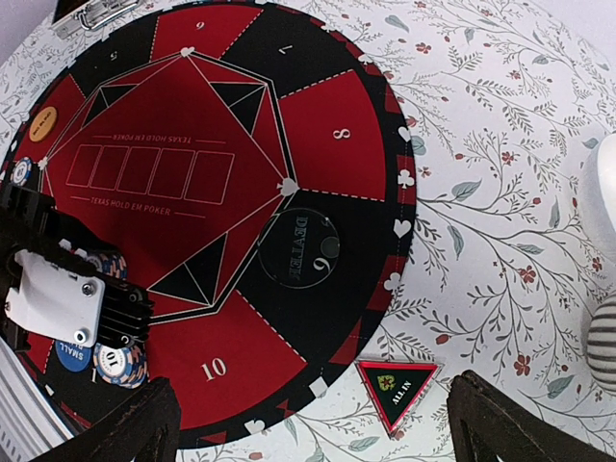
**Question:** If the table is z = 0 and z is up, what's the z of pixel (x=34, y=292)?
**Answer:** Its height is 116 mm.

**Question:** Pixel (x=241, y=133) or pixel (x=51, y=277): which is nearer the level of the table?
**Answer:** Pixel (x=241, y=133) is lower.

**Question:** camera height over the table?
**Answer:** It's 241 mm up.

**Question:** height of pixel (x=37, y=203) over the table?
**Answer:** Its height is 112 mm.

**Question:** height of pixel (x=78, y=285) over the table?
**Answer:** Its height is 111 mm.

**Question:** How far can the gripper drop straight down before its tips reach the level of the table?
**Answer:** The drop is 138 mm.

